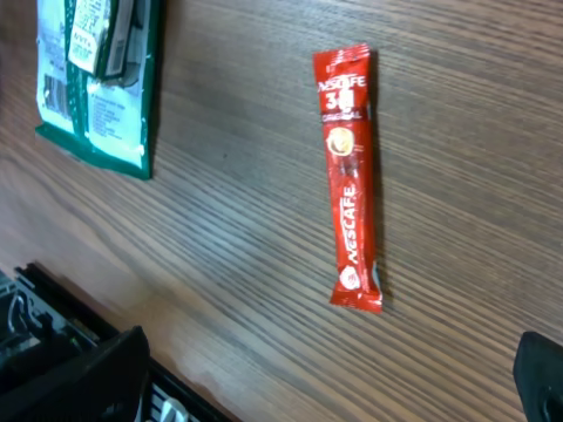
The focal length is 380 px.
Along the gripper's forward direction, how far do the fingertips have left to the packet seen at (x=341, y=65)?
around 0.149 metres
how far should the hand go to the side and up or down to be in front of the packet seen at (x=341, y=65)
0.005 metres right; 0.057 metres up
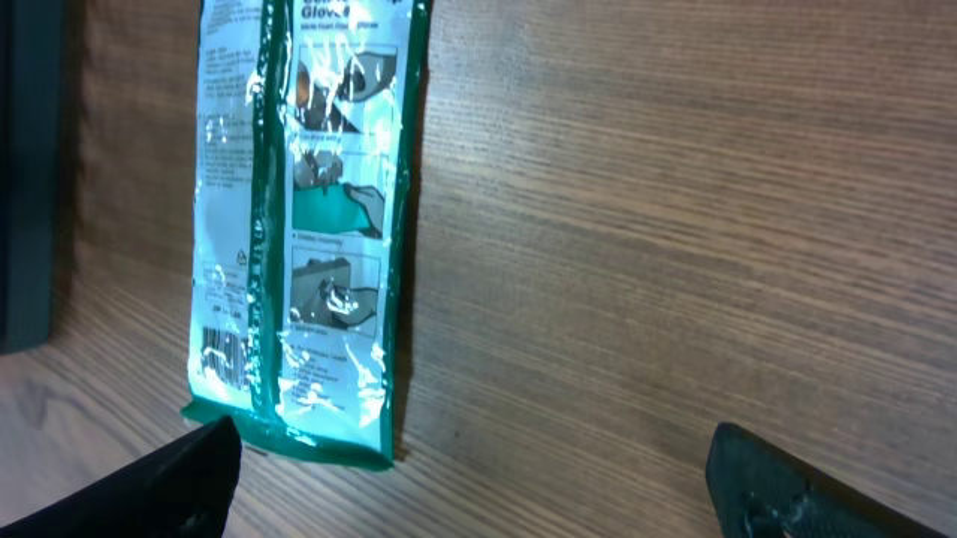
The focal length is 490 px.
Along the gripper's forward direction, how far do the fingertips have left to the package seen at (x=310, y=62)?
around 0.172 metres
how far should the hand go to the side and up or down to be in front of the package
0.077 metres left; 0.065 metres up
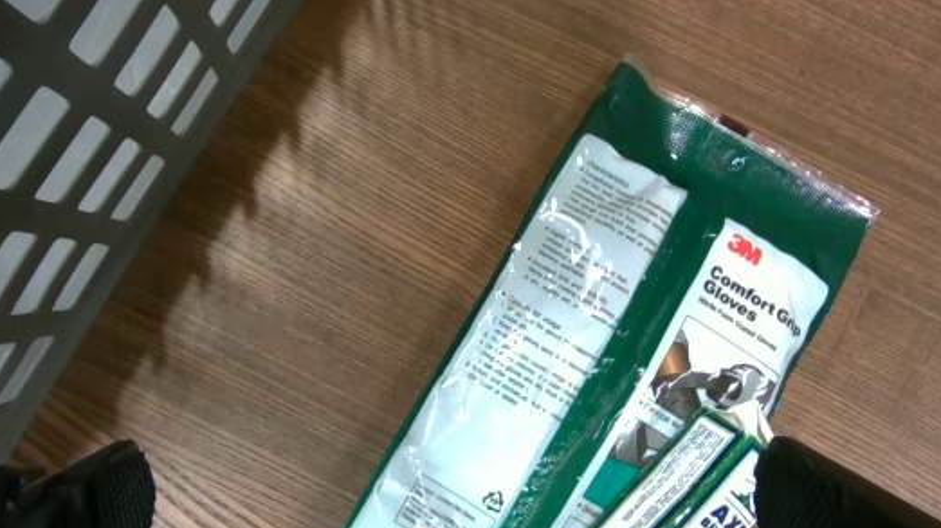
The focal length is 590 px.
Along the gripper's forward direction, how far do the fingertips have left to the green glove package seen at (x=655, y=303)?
around 0.138 metres
